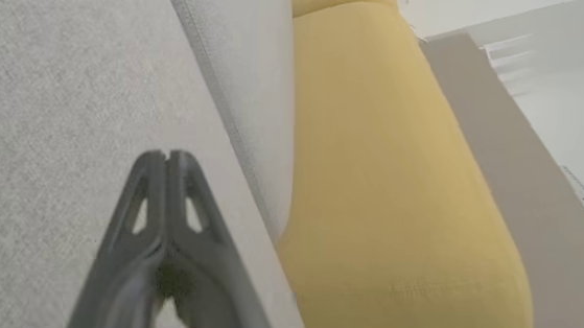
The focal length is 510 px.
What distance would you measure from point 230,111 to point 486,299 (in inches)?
18.32

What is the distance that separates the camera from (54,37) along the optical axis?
0.21 metres

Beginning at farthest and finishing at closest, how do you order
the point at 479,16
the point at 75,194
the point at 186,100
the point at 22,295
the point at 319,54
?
the point at 479,16
the point at 319,54
the point at 186,100
the point at 75,194
the point at 22,295

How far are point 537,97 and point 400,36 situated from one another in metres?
0.81

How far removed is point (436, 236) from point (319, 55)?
2.382 feet

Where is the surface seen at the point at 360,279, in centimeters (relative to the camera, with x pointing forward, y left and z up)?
(85.2, -10.0, -17.6)

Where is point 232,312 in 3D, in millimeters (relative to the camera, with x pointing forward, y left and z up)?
(68, 8, -19)

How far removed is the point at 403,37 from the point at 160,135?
1.29 metres

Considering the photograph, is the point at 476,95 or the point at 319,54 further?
the point at 476,95

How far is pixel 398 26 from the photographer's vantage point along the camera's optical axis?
154.3cm

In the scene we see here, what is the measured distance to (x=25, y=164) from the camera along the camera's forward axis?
0.18m

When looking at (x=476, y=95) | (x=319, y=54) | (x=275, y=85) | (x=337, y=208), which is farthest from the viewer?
(x=476, y=95)

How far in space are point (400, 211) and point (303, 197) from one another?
17.5 cm

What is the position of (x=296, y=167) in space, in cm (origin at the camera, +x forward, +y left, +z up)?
(108.8, -0.5, -0.7)

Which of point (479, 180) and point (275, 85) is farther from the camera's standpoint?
point (479, 180)

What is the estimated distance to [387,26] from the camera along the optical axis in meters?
1.52

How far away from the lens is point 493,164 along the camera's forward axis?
1.45 m

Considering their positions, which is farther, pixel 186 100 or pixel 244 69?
pixel 244 69

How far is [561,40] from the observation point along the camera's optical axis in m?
2.07

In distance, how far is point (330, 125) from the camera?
1.18 metres

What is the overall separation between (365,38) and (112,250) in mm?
1471

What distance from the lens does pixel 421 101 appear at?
3.921 feet

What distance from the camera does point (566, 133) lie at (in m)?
1.88
